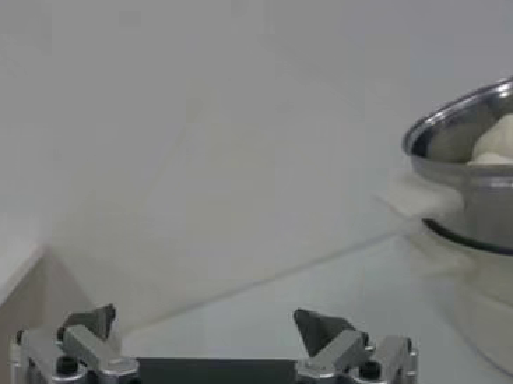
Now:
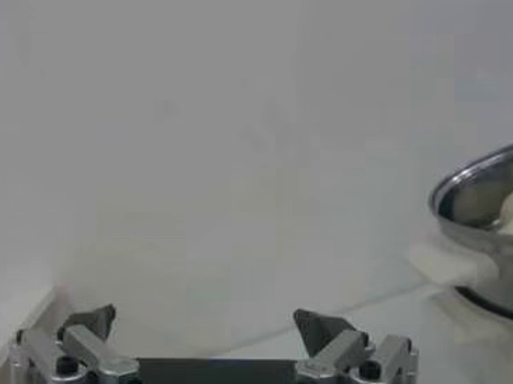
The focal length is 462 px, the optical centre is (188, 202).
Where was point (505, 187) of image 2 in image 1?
[477, 129]
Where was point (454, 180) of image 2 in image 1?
[429, 122]
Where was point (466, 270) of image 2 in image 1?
[434, 203]
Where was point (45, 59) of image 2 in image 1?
[21, 12]
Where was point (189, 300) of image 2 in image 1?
[175, 253]
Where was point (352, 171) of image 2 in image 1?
[333, 120]
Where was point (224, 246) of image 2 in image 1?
[208, 198]
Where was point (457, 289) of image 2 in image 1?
[425, 222]
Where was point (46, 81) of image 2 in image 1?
[24, 35]
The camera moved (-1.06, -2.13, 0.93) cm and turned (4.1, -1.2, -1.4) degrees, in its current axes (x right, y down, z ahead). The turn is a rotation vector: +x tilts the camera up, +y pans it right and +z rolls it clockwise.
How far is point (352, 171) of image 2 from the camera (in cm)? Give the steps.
Same point in image 1: (333, 120)
Lens distortion: small
Corrected for the turn = (333, 120) rotated by (-4.1, 1.2, 1.4) degrees = (344, 157)
Disparity in y = 157 - 171 = -14 px
Pixels from centre = 157 - 202 = -45 px
Depth = (focal length * move down - pixels from centre * move ahead) / disparity = (462 * (-2.13) - (-45) * 0.93) / (-14) = (-984.06 - (-41.85)) / (-14) = -942.21 / (-14) = 67.3 cm
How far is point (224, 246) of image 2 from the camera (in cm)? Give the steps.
Same point in image 1: (208, 198)
Lens distortion: small
Corrected for the turn = (208, 198) rotated by (-4.1, 1.2, 1.4) degrees = (217, 232)
Disparity in y = 232 - 246 = -14 px
Pixels from centre = 232 - 202 = 30 px
Depth = (focal length * move down - pixels from centre * move ahead) / disparity = (462 * (-2.13) - 30 * 0.93) / (-14) = (-984.06 - 27.9) / (-14) = -1011.96 / (-14) = 72.3 cm
